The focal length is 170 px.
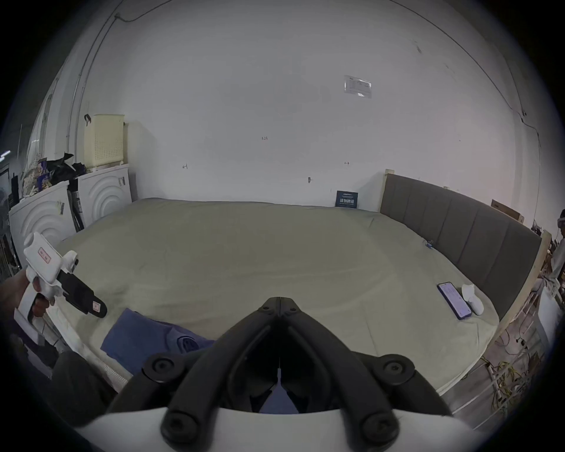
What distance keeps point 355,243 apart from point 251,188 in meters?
0.84

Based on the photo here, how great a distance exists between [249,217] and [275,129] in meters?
0.65

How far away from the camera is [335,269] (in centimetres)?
49.0

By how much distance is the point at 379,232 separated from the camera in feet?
2.44

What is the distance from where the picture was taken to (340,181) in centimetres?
116.6

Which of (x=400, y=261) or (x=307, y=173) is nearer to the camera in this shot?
(x=400, y=261)

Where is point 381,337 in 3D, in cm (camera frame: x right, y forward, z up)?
(21.1, 26.4, -23.8)

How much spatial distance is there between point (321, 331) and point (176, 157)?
1477mm

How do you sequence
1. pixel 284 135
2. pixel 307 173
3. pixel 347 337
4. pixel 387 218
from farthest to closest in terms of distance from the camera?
pixel 307 173 → pixel 284 135 → pixel 387 218 → pixel 347 337

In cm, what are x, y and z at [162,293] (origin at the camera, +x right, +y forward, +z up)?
(-30.6, 33.5, -17.1)

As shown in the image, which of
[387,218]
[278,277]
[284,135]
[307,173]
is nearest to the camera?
[278,277]

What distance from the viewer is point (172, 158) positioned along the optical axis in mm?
1099

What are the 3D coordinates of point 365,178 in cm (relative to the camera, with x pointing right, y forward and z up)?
(63.4, 114.9, 36.4)

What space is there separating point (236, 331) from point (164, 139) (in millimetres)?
1554

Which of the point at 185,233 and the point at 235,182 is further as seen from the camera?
the point at 235,182

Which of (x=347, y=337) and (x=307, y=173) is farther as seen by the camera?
(x=307, y=173)

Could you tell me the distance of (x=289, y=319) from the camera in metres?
0.08

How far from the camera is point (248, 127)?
1029 mm

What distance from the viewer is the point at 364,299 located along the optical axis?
1.220 ft

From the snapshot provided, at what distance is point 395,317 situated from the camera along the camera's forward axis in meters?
0.31

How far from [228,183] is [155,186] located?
0.73 metres

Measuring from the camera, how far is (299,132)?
3.411ft

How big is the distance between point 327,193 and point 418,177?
0.88 metres
